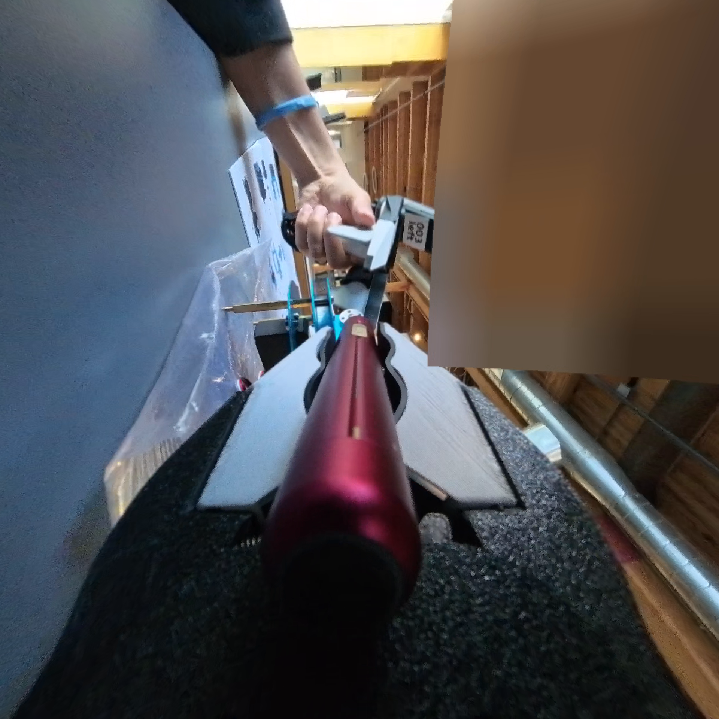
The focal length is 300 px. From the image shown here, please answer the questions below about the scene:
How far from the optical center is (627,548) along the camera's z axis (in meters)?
2.342

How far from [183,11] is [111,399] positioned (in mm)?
305

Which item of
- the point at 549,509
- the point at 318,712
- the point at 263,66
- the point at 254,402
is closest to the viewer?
the point at 318,712

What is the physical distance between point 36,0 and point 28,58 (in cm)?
2.2

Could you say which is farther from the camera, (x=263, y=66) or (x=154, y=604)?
(x=263, y=66)

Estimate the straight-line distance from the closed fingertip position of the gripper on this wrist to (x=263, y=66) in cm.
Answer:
31.2

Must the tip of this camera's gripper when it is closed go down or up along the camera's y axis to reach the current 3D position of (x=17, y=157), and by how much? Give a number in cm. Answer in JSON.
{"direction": "up", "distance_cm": 3.6}

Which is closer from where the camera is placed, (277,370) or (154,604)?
(154,604)

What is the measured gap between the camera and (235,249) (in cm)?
25.9

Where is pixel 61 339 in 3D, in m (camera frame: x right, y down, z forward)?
(-0.081, -0.006, 0.082)

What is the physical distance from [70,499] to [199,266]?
0.137m

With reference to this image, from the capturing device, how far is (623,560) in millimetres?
2280

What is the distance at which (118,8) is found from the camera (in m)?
0.129

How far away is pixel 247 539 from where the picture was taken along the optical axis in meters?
0.060

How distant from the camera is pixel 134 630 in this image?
43 mm

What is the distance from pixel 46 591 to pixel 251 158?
1.362 feet

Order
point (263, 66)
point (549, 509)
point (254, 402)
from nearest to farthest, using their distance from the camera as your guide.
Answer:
point (549, 509), point (254, 402), point (263, 66)

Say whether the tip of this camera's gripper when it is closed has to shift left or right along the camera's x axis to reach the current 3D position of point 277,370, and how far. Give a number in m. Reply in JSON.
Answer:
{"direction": "left", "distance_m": 0.027}

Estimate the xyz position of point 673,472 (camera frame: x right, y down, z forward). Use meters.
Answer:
(2.564, 0.926, 2.466)

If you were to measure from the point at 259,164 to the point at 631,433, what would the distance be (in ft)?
12.087

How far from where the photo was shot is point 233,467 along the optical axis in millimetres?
70

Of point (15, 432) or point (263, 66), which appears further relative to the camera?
point (263, 66)

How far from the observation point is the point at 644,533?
2094 mm

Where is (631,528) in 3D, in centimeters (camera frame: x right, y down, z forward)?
(196.0, 122.3, 217.7)

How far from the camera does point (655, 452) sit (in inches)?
88.47

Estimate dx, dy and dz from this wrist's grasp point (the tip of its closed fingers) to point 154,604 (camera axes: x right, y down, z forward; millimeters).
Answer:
(-31, 54, -105)

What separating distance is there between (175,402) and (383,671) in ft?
0.421
